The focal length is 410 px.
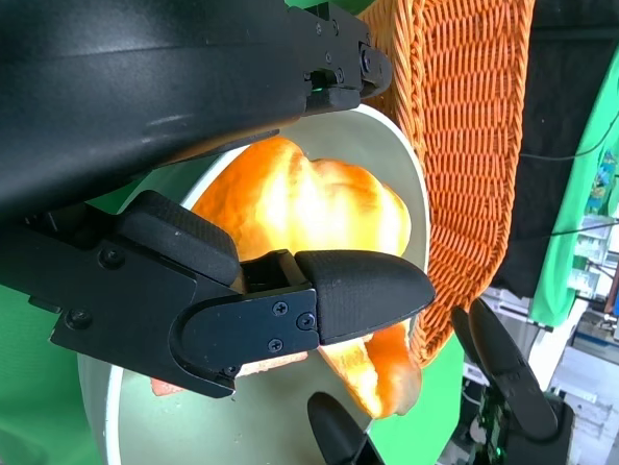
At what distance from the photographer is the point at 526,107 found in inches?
31.29

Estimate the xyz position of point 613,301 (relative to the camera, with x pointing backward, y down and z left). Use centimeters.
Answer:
(-94.4, 16.5, -72.2)

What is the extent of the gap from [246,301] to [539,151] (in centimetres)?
90.4

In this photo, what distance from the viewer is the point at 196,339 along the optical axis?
2.94 inches

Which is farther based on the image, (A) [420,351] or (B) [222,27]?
(A) [420,351]

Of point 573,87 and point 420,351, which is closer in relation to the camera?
point 420,351

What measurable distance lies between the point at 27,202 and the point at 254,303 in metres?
0.041

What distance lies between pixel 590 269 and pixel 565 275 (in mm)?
60

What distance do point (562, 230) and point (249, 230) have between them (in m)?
0.940

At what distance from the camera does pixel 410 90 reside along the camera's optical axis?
217 millimetres

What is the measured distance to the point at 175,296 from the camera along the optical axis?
0.237 feet

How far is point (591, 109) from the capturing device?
728mm

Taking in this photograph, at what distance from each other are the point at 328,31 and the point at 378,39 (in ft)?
0.477

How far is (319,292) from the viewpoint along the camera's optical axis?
8.3 cm

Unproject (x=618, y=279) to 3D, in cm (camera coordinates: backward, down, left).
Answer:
(-92.0, 11.0, -71.6)

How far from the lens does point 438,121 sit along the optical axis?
38.2 cm

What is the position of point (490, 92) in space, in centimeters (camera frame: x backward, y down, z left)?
(-35.1, -12.3, -15.8)

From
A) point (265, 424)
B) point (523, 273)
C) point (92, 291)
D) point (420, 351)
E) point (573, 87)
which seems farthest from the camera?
point (523, 273)

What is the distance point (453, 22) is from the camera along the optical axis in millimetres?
334

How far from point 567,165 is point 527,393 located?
75.5 cm

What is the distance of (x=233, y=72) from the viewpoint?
60 millimetres

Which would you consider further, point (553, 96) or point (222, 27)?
point (553, 96)

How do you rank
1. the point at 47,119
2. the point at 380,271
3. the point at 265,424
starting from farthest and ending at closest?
1. the point at 265,424
2. the point at 380,271
3. the point at 47,119
